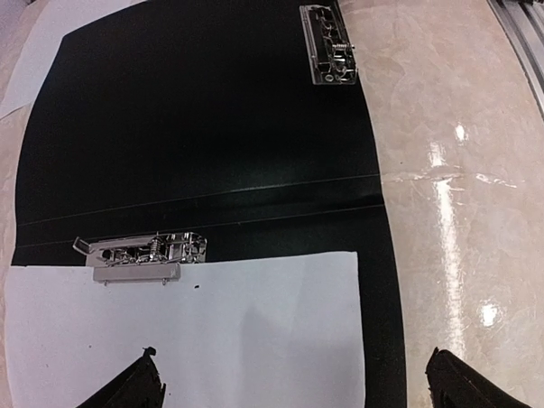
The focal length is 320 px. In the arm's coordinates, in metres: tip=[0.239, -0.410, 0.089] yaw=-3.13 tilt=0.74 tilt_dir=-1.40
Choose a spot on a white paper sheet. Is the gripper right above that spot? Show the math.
White paper sheet: at (207, 343)
Spot straight below the gripper: (313, 343)
Offset right in the image ~ -0.063 m
Offset up in the image ~ -0.001 m
Image right, in the arm's axes = (cos(yaw), sin(yaw)) = (cos(-3.13), sin(-3.13)) = (-1.000, -0.012)
Image up, in the arm's axes = (-sin(yaw), cos(yaw)) = (0.012, -1.000)
Move = offset right * image right + offset up * image up = -0.063 * (-1.000, -0.012) + (-0.001) * (0.012, -1.000) = (0.063, 0.002) m
New position = tip + move = (0.239, -0.410) + (0.063, 0.002) = (0.302, -0.408) m
Length of the move = sqrt(0.063**2 + 0.002**2) = 0.063 m
Lined up (within 0.02 m)? 0.063 >= 0.02, so no
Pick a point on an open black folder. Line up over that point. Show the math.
Open black folder: at (198, 135)
Spot straight below the gripper: (313, 343)
Offset right in the image ~ -0.074 m
Offset up in the image ~ 0.137 m
Image right, in the arm's axes = (cos(yaw), sin(yaw)) = (cos(-3.13), sin(-3.13)) = (-1.000, -0.012)
Image up, in the arm's axes = (-sin(yaw), cos(yaw)) = (0.012, -1.000)
Move = offset right * image right + offset up * image up = -0.074 * (-1.000, -0.012) + 0.137 * (0.012, -1.000) = (0.076, -0.136) m
New position = tip + move = (0.239, -0.410) + (0.076, -0.136) = (0.315, -0.546) m
Length of the move = sqrt(0.076**2 + (-0.136)**2) = 0.156 m
Already lined up (within 0.02 m)? 0.156 >= 0.02, so no
